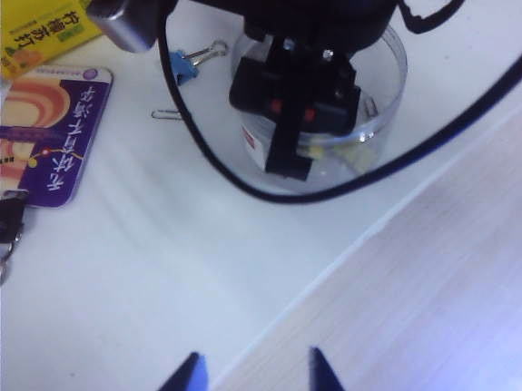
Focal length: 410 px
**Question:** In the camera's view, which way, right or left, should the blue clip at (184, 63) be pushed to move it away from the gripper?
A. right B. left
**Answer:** B. left

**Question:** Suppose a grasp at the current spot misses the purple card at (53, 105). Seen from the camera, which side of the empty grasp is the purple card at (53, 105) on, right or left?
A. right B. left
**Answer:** B. left

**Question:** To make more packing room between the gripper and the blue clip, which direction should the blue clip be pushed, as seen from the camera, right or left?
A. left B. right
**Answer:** A. left

